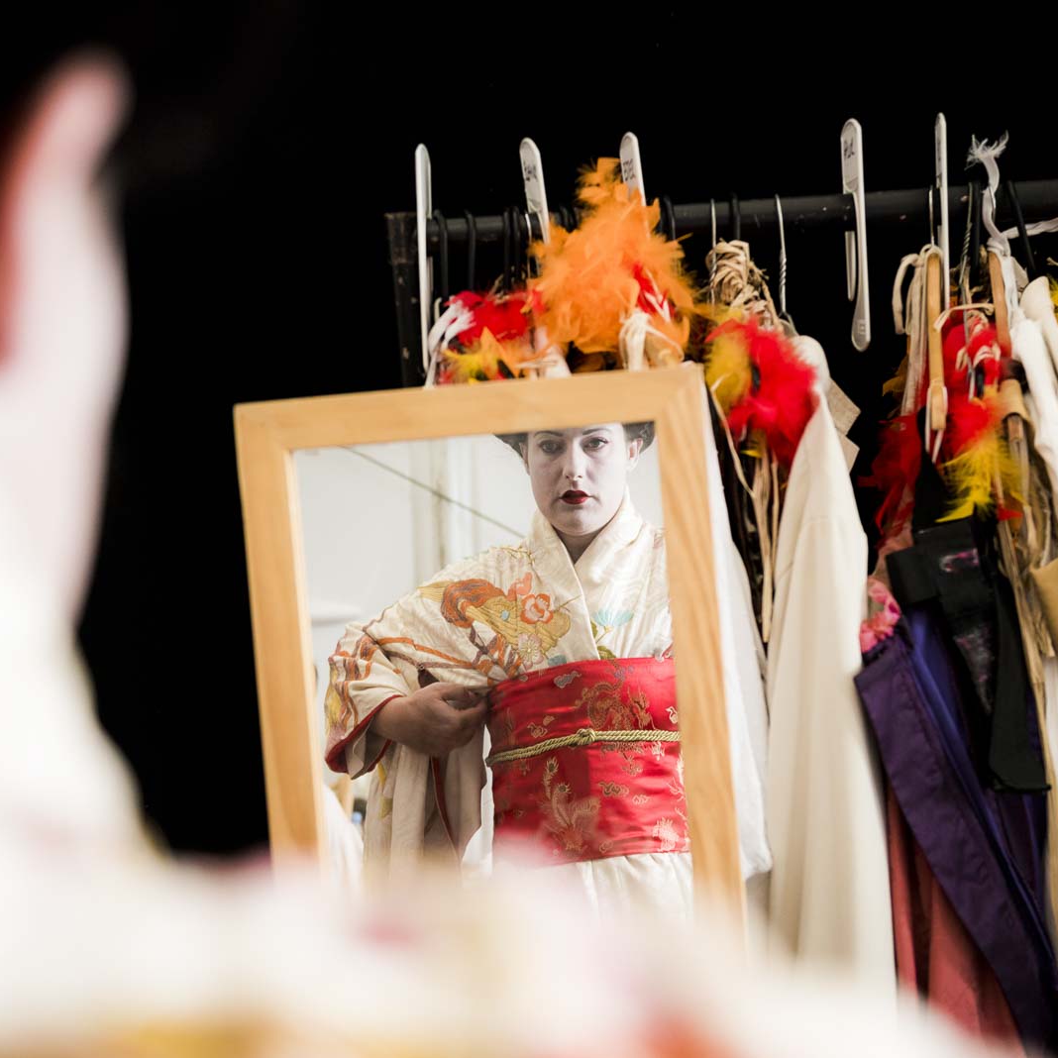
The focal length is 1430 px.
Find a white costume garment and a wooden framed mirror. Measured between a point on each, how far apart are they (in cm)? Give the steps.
White costume garment: at (824, 729), depth: about 156.8 cm
Wooden framed mirror: at (497, 603), depth: about 147.0 cm
Difference in the image plane: about 38.0 cm
Depth difference = 156.8 - 147.0 = 9.8 cm
Total distance = sqrt(difference in the image plane^2 + depth difference^2) = sqrt(38.0^2 + 9.8^2) = 39.2 cm
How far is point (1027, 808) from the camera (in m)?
1.619
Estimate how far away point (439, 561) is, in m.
1.468
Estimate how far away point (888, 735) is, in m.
1.557
